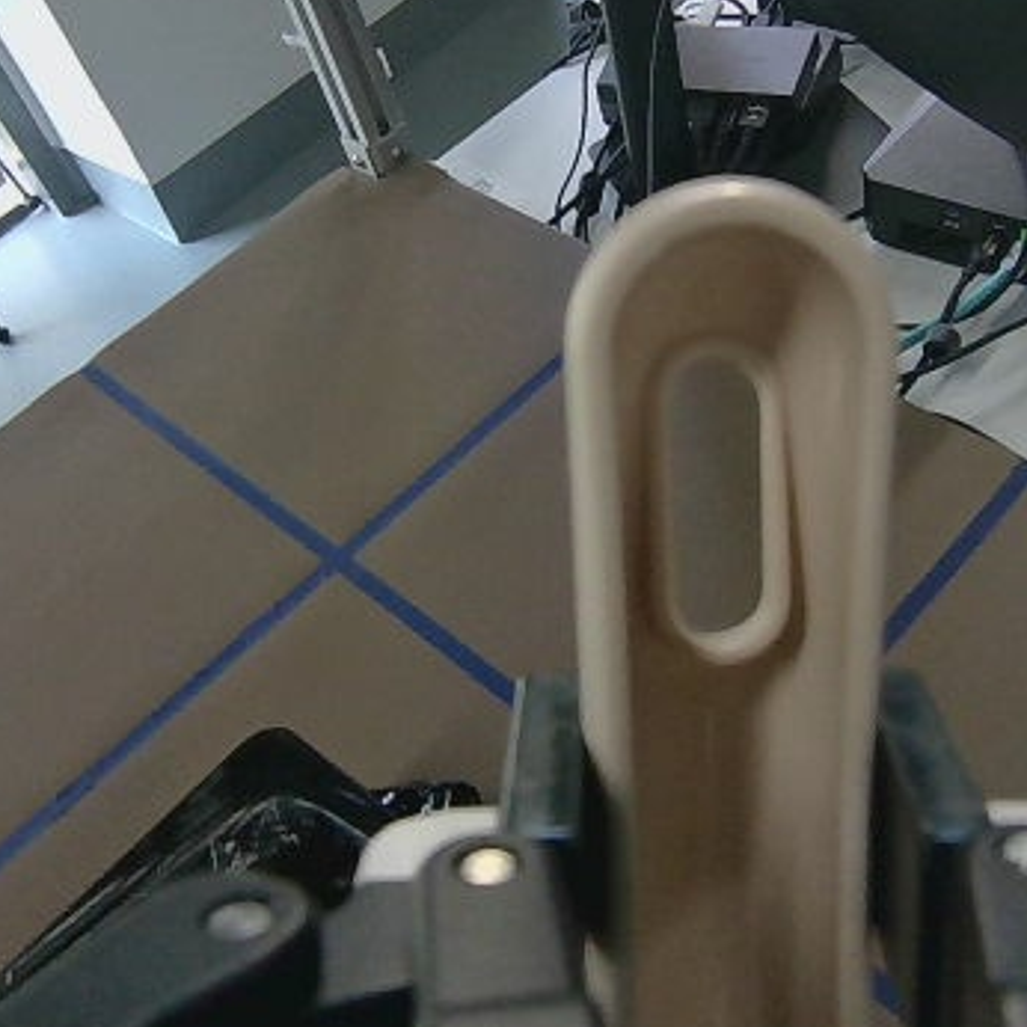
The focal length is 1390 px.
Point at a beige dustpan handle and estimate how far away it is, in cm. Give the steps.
Location: (731, 325)
Edges: (580, 650), (877, 650)
Span in the image = 877 - 580 = 297 px
Actual span ≈ 2.9 cm
Distance = focal length * actual span / span in the image = 1390 * 2.9 / 297 = 13.6 cm
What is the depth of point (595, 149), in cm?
95.4
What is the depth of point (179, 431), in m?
0.755
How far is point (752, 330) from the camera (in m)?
0.145
